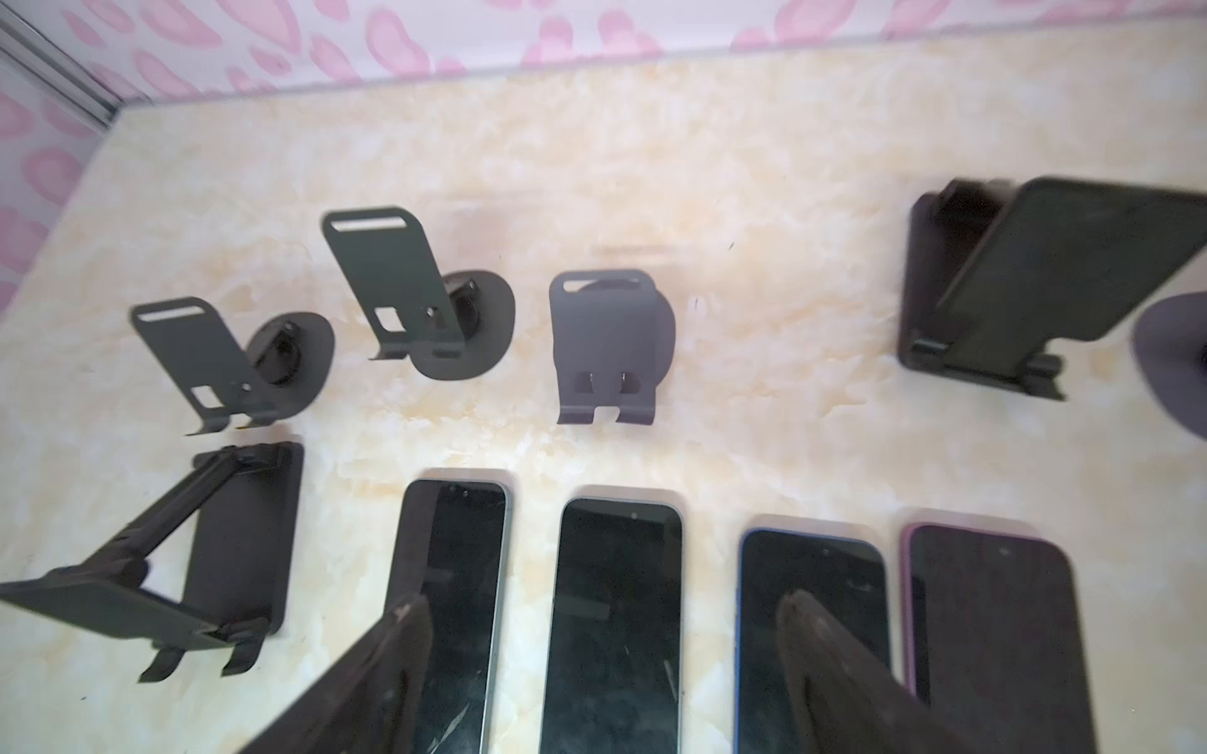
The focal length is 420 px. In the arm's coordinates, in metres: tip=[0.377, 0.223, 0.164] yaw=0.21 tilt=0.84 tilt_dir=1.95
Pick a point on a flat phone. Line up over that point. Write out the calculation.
Flat phone: pixel (614, 621)
Where the gripper would land: (646, 576)
Gap right in the image ≈ -0.019 m
Gap up in the image ≈ -0.022 m
Image right, in the arm's axes = (cos(yaw), sin(yaw)) = (cos(0.21), sin(0.21)) = (0.978, 0.208)
Image up, in the arm's axes = (-sin(yaw), cos(yaw)) = (-0.208, 0.978)
Move = gap right × image right + gap up × image up = -0.019 × (0.978, 0.208) + (-0.022) × (-0.208, 0.978) = (-0.014, -0.025) m
Goal = tip + move = (0.377, 0.223) + (-0.014, -0.025) = (0.363, 0.198) m
Length of the move = √((-0.014)² + (-0.025)²) = 0.029 m
Lined up before the move (within 0.02 m)? 0.029 ≥ 0.02, so no
